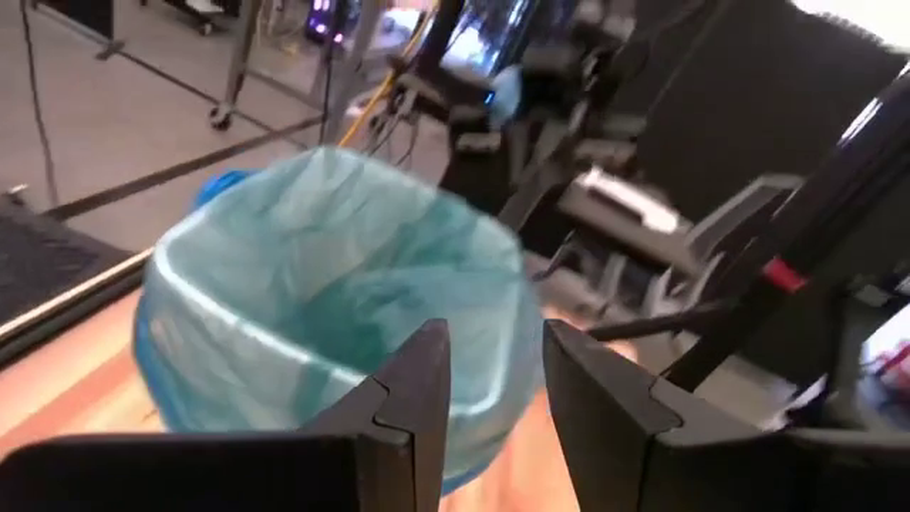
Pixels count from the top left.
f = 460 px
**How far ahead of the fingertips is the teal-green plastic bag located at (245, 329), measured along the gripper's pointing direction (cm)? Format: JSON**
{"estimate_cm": 8.5}

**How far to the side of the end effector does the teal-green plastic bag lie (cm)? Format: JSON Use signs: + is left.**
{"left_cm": 10.6}

